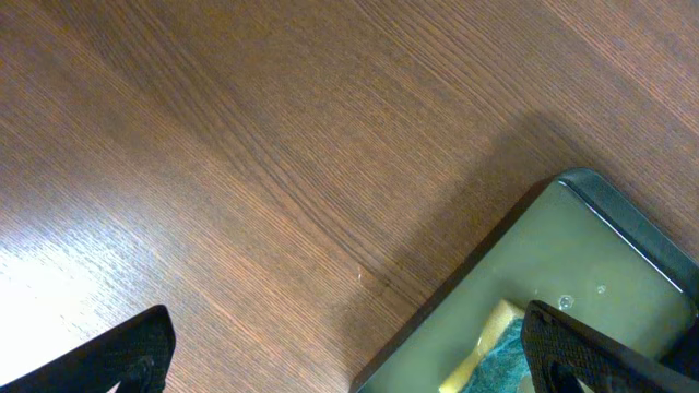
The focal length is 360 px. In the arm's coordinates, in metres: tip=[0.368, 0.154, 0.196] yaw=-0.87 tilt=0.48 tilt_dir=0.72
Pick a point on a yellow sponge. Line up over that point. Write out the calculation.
Yellow sponge: at (504, 314)
Where the gripper would land: (351, 242)
Error right in the image ≈ 0.128 m
Error up in the image ≈ -0.058 m
Image right, in the arm's axes = (cos(yaw), sin(yaw)) = (cos(-0.87), sin(-0.87)) = (0.645, -0.764)
Image up, in the arm's axes = (-sin(yaw), cos(yaw)) = (0.764, 0.645)
Move = error right · image right + error up · image up = 0.128 · (0.645, -0.764) + (-0.058) · (0.764, 0.645) = (0.038, -0.135) m
Target = tip + move = (0.368, 0.154) + (0.038, -0.135) = (0.406, 0.019) m
Distance to move = √(0.038² + (-0.135)²) = 0.140 m
Lined up before moving (within 0.02 m)? 0.140 ≥ 0.02, so no
